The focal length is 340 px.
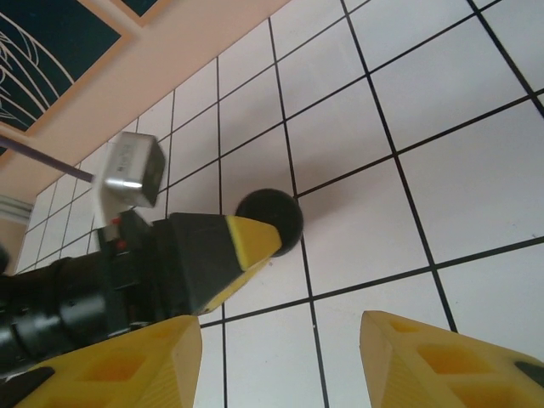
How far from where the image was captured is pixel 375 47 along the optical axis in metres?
0.339

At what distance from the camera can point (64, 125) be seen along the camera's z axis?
0.620m

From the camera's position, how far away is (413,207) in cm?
25.9

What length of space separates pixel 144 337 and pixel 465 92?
0.291m

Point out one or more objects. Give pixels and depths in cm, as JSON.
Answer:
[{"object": "white tiled table", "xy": [442, 170], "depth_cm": 25.6}]

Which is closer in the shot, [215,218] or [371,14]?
[215,218]

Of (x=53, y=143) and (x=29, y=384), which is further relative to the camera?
(x=53, y=143)

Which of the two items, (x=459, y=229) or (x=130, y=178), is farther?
(x=459, y=229)

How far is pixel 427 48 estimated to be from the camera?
30.2cm

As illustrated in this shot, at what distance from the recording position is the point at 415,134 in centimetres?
28.0

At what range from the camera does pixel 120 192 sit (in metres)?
0.208

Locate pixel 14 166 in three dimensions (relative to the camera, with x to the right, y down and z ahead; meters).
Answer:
(-0.549, -0.088, 0.708)

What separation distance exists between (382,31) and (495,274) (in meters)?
0.259

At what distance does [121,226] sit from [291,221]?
105 millimetres

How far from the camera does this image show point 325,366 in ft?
0.839

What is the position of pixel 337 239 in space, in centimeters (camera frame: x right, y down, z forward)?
(5.7, 2.7, 28.8)

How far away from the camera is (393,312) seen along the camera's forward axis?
241mm

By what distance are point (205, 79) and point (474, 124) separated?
1.287 ft
